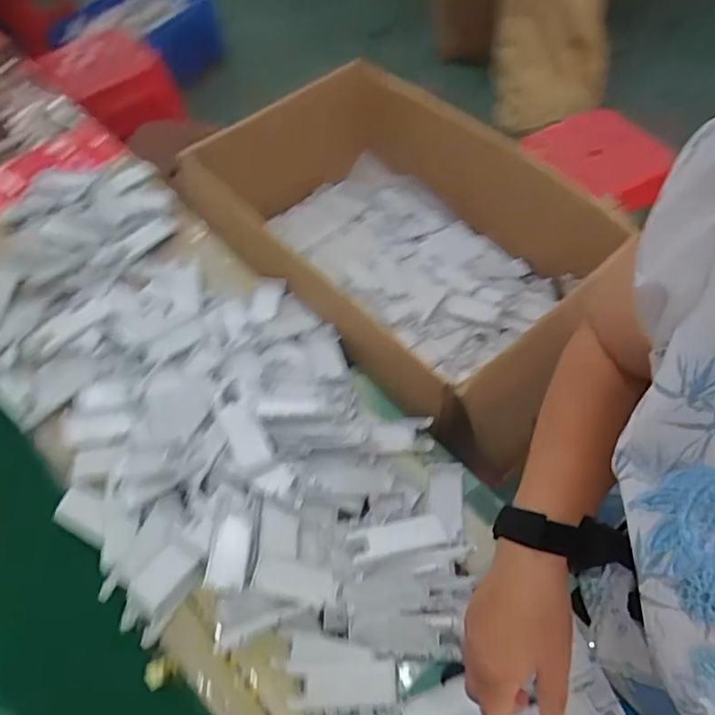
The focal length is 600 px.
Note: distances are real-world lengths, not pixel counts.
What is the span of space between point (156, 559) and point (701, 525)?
52.4 centimetres

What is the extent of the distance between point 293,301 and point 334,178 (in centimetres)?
35.8

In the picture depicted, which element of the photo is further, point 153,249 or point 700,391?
point 153,249

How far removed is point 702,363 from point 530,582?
8.21 inches

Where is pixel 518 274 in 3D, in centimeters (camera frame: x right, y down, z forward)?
(25.3, -12.9, 94.6)

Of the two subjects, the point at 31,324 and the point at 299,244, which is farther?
the point at 299,244

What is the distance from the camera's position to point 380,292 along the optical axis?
906mm

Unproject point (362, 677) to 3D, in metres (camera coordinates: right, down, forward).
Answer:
(0.004, 0.295, 0.533)

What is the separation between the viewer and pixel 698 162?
0.258 meters

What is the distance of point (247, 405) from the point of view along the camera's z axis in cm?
64.6

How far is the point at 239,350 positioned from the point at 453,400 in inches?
10.55

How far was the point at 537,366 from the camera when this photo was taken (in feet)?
2.078

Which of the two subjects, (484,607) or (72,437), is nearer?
(484,607)

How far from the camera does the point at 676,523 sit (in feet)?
0.824

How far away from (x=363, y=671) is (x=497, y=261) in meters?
0.645

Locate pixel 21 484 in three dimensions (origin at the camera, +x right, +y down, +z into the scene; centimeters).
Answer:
(-65.2, 24.8, 116.5)

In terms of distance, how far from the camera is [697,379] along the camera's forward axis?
0.763 ft

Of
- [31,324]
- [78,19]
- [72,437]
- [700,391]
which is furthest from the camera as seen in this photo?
[78,19]

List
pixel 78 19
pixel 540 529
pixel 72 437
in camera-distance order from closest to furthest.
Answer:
pixel 540 529 < pixel 72 437 < pixel 78 19

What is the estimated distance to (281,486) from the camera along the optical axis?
0.619m

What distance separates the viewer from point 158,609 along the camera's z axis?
1.939 feet

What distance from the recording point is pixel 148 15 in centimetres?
216.7

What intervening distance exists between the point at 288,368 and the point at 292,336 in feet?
0.212
